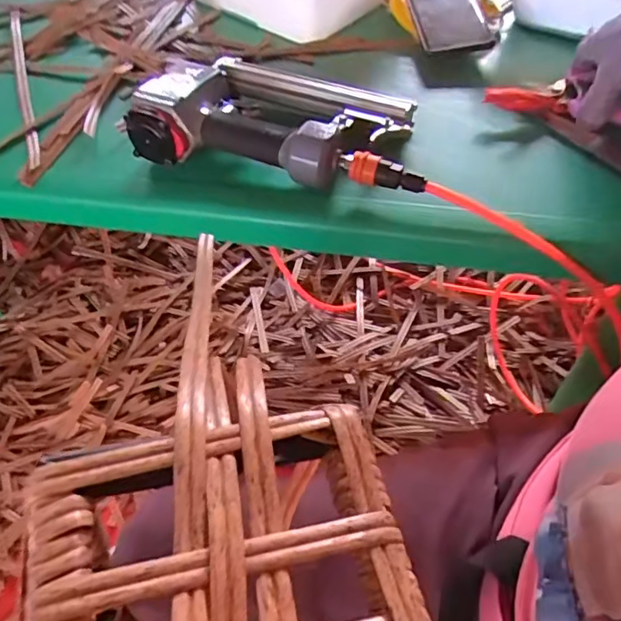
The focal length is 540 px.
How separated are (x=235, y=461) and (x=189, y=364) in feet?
0.20

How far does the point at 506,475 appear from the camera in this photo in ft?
1.25

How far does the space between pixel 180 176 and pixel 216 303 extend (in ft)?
1.68

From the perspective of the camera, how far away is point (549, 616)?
25.1 centimetres

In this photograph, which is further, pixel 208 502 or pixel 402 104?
pixel 402 104

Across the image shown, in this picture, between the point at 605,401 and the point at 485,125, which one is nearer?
the point at 605,401

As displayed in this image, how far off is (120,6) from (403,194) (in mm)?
520

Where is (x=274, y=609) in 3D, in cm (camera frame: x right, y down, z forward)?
(-1.2, 10.0, 18.1)

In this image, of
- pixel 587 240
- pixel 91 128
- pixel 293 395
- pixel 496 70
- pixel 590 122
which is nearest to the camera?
pixel 587 240

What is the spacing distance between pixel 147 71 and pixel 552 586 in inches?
24.56

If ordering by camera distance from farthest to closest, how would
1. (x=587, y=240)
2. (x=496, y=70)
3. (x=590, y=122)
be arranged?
(x=496, y=70) > (x=590, y=122) > (x=587, y=240)

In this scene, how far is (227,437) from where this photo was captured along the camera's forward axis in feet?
0.72

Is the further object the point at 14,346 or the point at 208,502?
the point at 14,346

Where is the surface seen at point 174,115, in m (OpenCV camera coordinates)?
(-0.120, -0.173, 0.481)

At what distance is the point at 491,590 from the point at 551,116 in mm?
420

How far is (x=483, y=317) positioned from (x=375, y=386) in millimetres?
254

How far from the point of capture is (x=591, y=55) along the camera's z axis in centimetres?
50.2

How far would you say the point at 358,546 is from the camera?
0.656 feet

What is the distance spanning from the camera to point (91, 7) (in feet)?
2.37

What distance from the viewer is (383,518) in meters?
0.21

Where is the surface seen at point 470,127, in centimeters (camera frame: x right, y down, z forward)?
(15.2, -17.4, 51.6)

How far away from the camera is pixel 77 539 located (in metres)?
0.19

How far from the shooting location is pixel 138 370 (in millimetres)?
929
